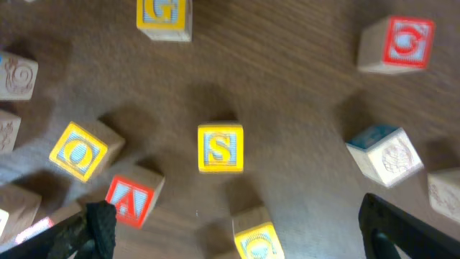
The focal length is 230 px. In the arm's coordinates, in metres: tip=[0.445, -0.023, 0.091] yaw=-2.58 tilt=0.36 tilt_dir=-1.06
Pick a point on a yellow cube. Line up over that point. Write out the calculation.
Yellow cube: pixel (163, 14)
Where the gripper would land: (226, 170)
Gap right in the image ≈ -0.041 m
Gap up in the image ≈ 0.102 m
Image right, in the arm's axes = (cos(yaw), sin(yaw)) = (cos(-2.58), sin(-2.58)) = (-0.846, -0.533)
Image up, in the arm's axes = (-sin(yaw), cos(yaw)) = (0.533, -0.846)
Move = gap right * image right + gap up * image up = -0.041 * (-0.846, -0.533) + 0.102 * (0.533, -0.846) = (0.089, -0.064) m
New position = tip + move = (0.445, -0.023) + (0.089, -0.064) = (0.534, -0.087) m
Distance to move = sqrt(0.089^2 + (-0.064)^2) = 0.110 m
Lined up before moving (within 0.02 m)? 0.110 >= 0.02, so no
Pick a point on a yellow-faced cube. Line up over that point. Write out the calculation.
Yellow-faced cube: pixel (221, 137)
Where the gripper would land: (226, 170)
Gap right in the image ≈ -0.004 m
Gap up in the image ≈ 0.024 m
Image right, in the arm's axes = (cos(yaw), sin(yaw)) = (cos(-2.58), sin(-2.58)) = (-0.846, -0.533)
Image up, in the arm's axes = (-sin(yaw), cos(yaw)) = (0.533, -0.846)
Move = gap right * image right + gap up * image up = -0.004 * (-0.846, -0.533) + 0.024 * (0.533, -0.846) = (0.016, -0.018) m
New position = tip + move = (0.445, -0.023) + (0.016, -0.018) = (0.461, -0.041) m
Distance to move = sqrt(0.016^2 + (-0.018)^2) = 0.024 m
Lined up before moving (within 0.02 m)? 0.024 >= 0.02, so no
